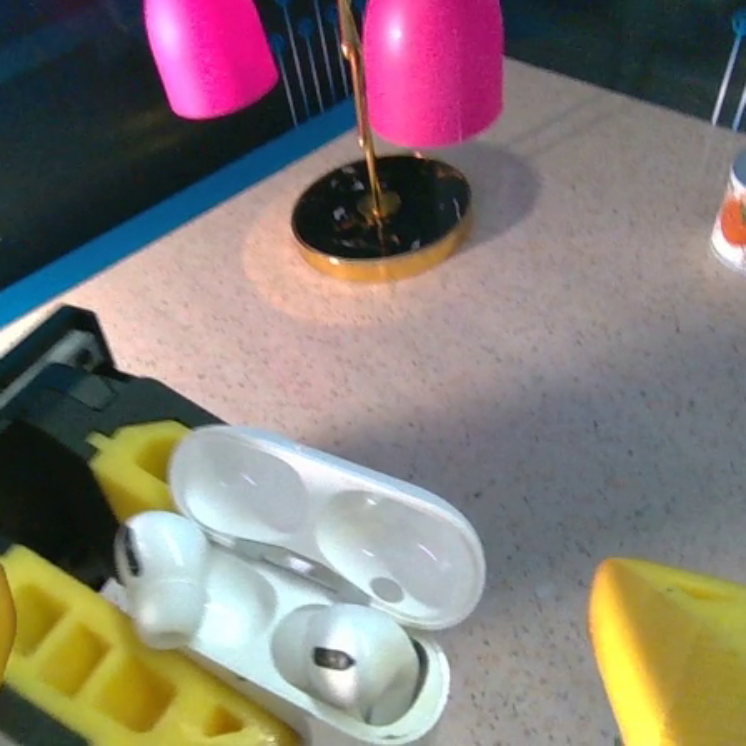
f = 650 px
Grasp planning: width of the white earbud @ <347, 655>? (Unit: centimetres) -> About 1.5 centimetres
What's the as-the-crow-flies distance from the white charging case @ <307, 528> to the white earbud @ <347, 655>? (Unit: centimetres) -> About 2.4 centimetres
